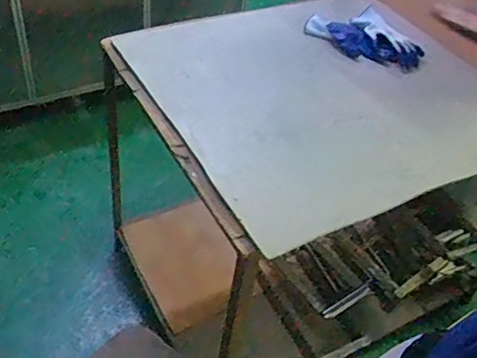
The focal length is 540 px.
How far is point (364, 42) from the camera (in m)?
1.402
